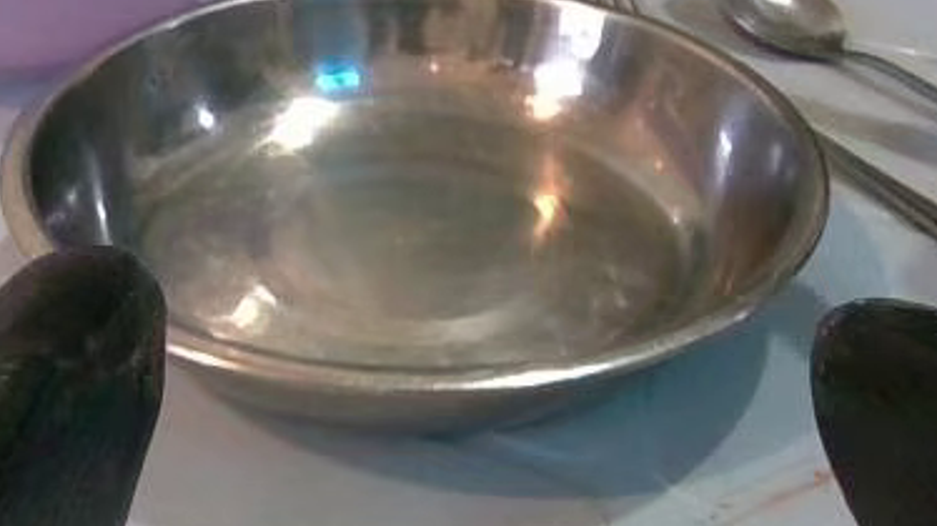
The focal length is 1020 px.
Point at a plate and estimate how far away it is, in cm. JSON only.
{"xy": [414, 194], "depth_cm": 23.4}
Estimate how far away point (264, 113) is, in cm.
24.8
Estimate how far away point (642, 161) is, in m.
0.23
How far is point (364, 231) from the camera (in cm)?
22.4
